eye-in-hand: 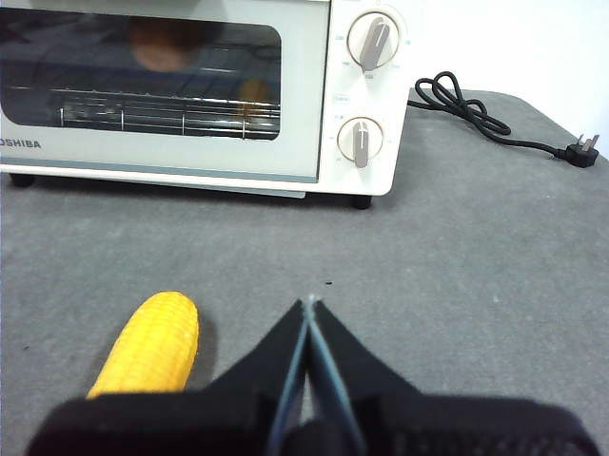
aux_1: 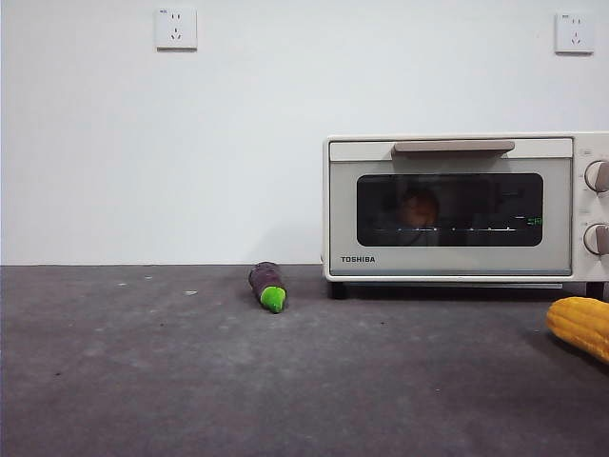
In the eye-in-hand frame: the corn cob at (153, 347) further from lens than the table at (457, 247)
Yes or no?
No
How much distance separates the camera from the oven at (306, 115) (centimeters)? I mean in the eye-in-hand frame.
About 33.9 centimetres
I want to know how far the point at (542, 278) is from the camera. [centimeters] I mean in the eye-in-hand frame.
About 34.0 centimetres
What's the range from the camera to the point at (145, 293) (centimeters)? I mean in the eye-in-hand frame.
About 29.5 centimetres
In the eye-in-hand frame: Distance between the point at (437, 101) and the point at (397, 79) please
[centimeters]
About 36.8 centimetres
